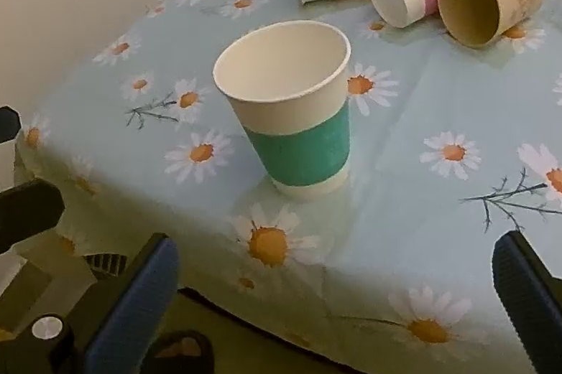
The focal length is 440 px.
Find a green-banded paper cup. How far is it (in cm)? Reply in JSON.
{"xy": [284, 75], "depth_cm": 26.3}
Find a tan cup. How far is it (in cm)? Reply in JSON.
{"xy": [479, 3], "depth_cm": 36.8}
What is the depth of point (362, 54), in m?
0.385
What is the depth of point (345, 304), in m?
0.239
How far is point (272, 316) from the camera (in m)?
0.312
